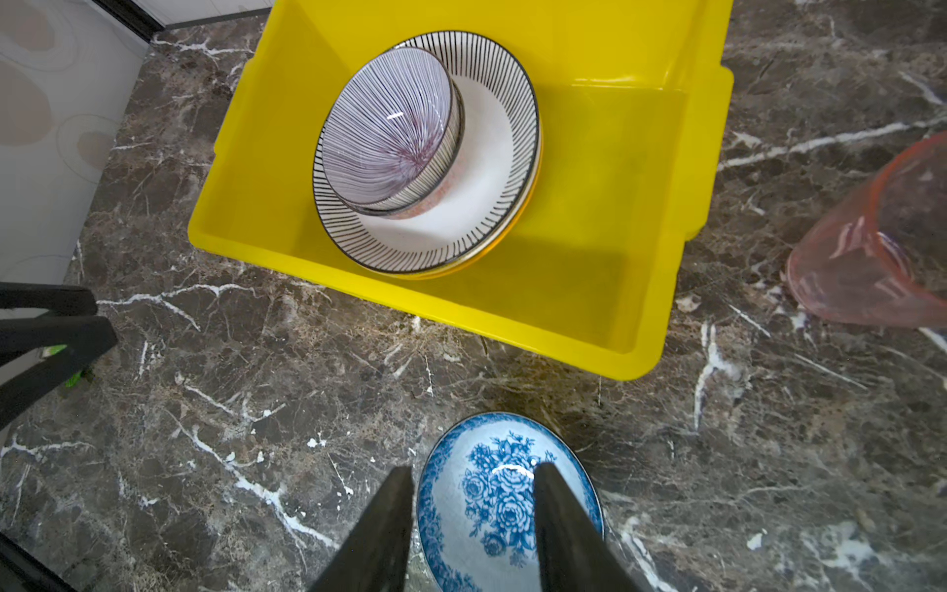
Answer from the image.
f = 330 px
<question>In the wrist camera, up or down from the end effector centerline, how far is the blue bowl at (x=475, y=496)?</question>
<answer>down: 15.6 cm</answer>
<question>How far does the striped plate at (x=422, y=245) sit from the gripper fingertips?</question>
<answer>21.0 cm</answer>
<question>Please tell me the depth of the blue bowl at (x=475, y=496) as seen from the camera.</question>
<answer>25.3 cm</answer>
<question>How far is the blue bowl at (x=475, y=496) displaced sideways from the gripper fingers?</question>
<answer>right: 0.4 cm</answer>
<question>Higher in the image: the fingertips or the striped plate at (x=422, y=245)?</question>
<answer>the striped plate at (x=422, y=245)</answer>
